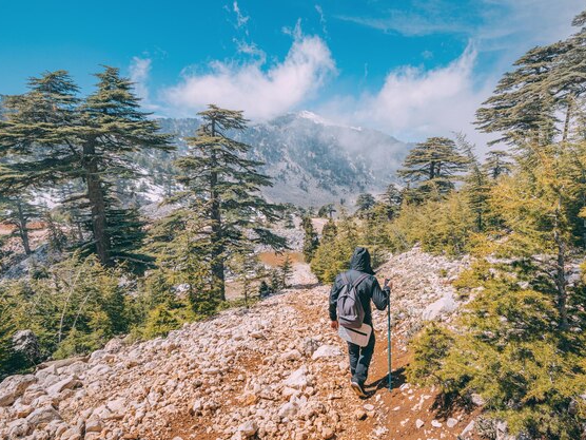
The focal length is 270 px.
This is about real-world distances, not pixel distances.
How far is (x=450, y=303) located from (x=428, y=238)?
8.42 m

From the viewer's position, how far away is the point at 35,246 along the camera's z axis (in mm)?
46151

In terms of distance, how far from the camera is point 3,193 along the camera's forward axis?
15.4 meters

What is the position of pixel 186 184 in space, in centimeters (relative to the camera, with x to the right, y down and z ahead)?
(-581, -195, 1495)

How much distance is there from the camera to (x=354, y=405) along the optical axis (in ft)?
13.1

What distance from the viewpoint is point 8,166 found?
14.8 metres

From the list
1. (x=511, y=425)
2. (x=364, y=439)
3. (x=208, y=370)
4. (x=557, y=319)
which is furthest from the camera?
(x=208, y=370)

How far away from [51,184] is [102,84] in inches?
281

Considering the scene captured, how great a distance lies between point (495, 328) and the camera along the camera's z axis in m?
2.91

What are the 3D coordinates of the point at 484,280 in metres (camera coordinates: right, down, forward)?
(2.37, 0.74, 3.31)

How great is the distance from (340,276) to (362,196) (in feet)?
244

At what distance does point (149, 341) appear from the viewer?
23.8 feet

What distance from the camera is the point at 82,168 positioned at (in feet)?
52.6

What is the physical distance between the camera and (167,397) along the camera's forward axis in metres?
4.37

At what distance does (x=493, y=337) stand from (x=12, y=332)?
1101 cm

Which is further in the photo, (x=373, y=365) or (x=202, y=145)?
(x=202, y=145)

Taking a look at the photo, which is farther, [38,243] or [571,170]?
[38,243]

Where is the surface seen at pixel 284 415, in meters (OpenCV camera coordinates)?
(-0.12, 2.73, 3.80)

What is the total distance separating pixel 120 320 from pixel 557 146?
13.9 m

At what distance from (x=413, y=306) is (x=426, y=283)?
1.83 m

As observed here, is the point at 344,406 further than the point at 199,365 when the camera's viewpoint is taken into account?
No

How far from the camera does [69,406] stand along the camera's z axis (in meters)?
4.61

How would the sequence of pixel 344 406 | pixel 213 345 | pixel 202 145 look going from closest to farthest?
pixel 344 406
pixel 213 345
pixel 202 145
